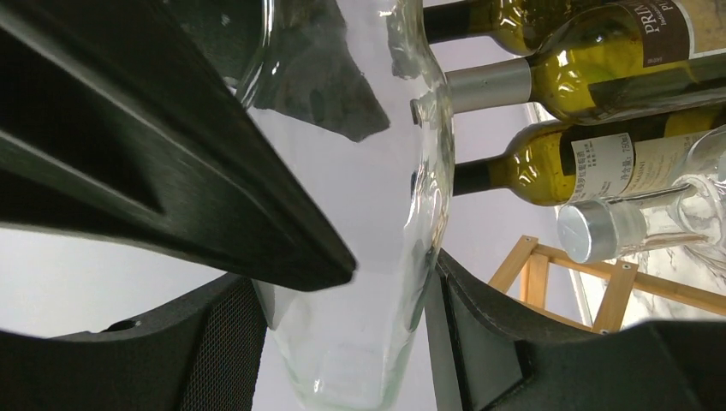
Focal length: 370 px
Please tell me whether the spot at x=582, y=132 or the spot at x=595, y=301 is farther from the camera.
the spot at x=595, y=301

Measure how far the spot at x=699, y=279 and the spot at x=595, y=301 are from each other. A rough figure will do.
around 0.23 m

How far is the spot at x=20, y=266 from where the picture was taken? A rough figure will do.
around 0.71 m

